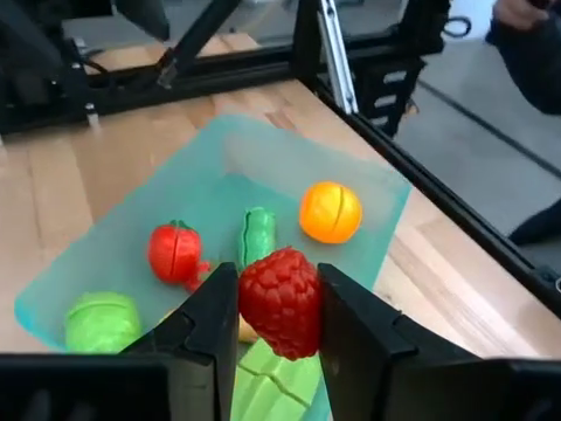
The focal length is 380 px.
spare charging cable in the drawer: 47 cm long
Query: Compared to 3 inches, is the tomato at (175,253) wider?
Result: no
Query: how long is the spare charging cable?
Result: The spare charging cable is 47 cm long.
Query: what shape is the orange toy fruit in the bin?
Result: roughly round, like a ball
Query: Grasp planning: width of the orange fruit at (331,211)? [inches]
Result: 2.1
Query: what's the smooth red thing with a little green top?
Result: It looks like a toy tomato.
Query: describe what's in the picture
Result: A black gripper is holding a bumpy red toy berry over a translucent teal bin of toy produce on a wooden table.
